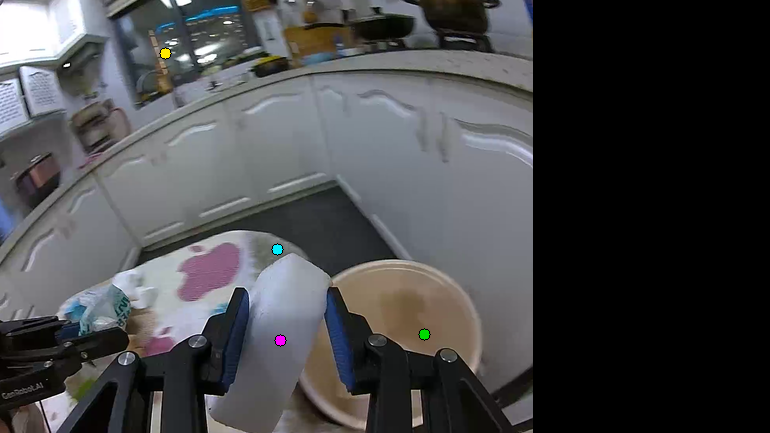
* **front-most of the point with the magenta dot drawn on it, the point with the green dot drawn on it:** The point with the magenta dot drawn on it.
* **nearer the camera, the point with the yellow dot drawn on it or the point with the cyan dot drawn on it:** The point with the cyan dot drawn on it.
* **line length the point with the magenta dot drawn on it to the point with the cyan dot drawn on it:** 40.8 cm.
